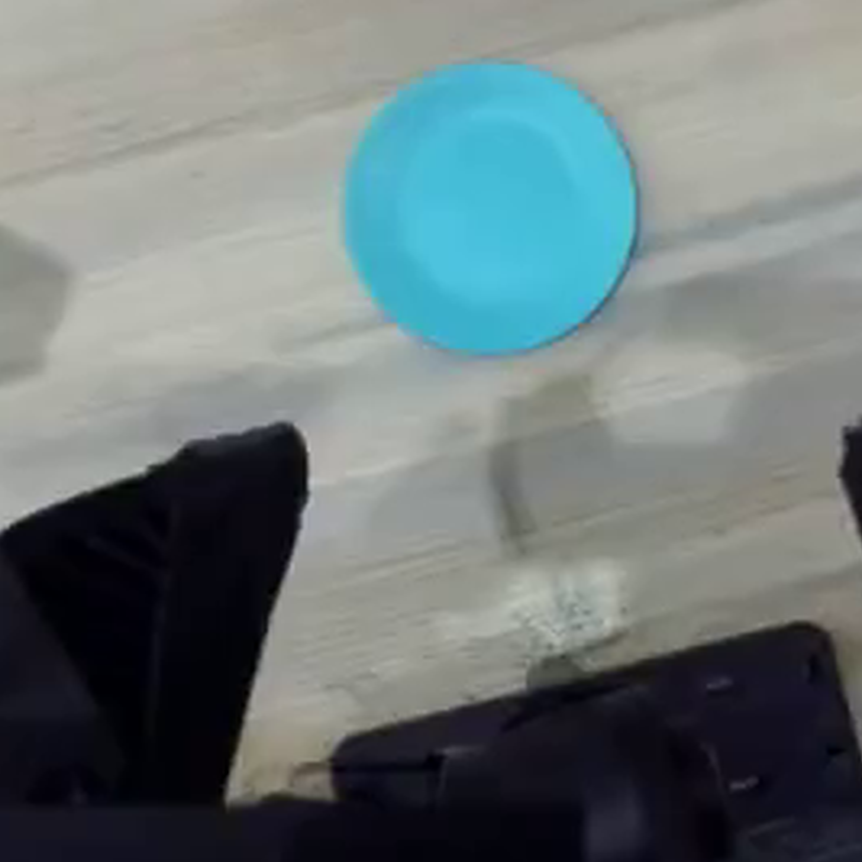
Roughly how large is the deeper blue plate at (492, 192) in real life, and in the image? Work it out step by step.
Actual size ≈ 11.4 cm
Edges: (490, 62), (490, 353)
Apparent size = 353 - 62 = 291 px
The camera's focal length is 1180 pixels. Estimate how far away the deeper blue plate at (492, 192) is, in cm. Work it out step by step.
Distance = focal length * actual size / apparent size = 1180 * 11.4 / 291 = 46.2 cm
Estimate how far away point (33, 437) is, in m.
0.47
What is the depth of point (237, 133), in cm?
47.0
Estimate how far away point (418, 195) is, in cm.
46.5
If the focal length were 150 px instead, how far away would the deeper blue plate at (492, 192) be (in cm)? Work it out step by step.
Distance = focal length * actual size / apparent size = 150 * 11.4 / 291 = 5.9 cm
